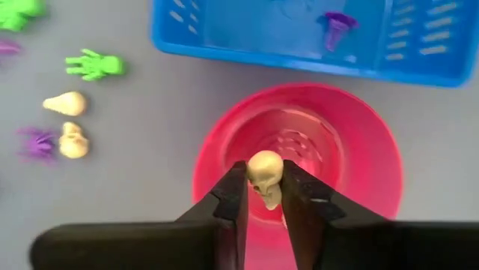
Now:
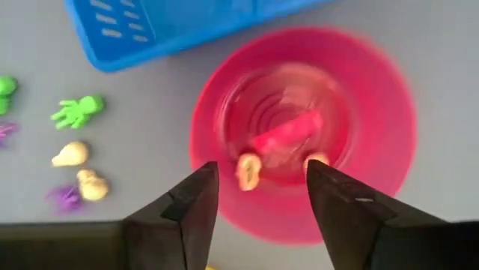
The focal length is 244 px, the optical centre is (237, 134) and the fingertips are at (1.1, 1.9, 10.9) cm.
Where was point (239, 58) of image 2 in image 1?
[279, 91]
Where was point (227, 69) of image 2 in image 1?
[265, 96]
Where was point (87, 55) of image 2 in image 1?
[152, 27]
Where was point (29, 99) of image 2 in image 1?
[48, 30]
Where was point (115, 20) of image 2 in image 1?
[184, 6]
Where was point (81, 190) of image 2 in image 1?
[60, 142]
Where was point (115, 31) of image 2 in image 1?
[179, 16]
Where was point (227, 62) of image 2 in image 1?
[271, 91]
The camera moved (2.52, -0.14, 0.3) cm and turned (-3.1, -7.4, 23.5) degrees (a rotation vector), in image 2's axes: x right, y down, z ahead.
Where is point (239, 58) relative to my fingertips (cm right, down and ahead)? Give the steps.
In image 1: (279, 91)
Lens distortion: small
Corrected for the turn = (279, 91) rotated by (3.1, 7.4, -23.5) degrees = (288, 56)
Disparity in x = 288 − 239 = 49 px
Pixels from centre = 288 − 237 = 51 px
Depth = (focal length × move right − pixels from centre × move ahead) / disparity = (244 × 2.52 − 51 × 0.3) / 49 = (614.88 − 15.3) / 49 = 599.58 / 49 = 12.2 cm
Right of the camera = (x − centre x) × depth / focal length = (239 − 237) × 12.2 / 244 = 0.1 cm
Down from the camera = (y − centre y) × depth / focal length = (58 − 134) × 12.2 / 244 = -3.8 cm
Offset = (right, down, depth) − fingertips = (0.1, -3.8, 12.2) − (1.1, 1.9, 10.9) = (-1.0, -5.7, 1.3) cm
If I closed now, would that point be between the fingertips? no
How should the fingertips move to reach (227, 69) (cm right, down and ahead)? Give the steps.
In image 1: (265, 96)
Lens distortion: small
Corrected for the turn = (265, 96) rotated by (3.1, 7.4, -23.5) degrees = (276, 67)
Disparity in x = 276 − 227 = 49 px
Pixels from centre = 276 − 237 = 39 px
Depth = (focal length × move right − pixels from centre × move ahead) / disparity = (244 × 2.52 − 39 × 0.3) / 49 = (614.88 − 11.7) / 49 = 603.18 / 49 = 12.3 cm
Right of the camera = (x − centre x) × depth / focal length = (227 − 237) × 12.3 / 244 = -0.5 cm
Down from the camera = (y − centre y) × depth / focal length = (69 − 134) × 12.3 / 244 = -3.3 cm
Offset = (right, down, depth) − fingertips = (-0.5, -3.3, 12.3) − (1.1, 1.9, 10.9) = (-1.6, -5.2, 1.4) cm
If I closed now, would that point be between the fingertips? no
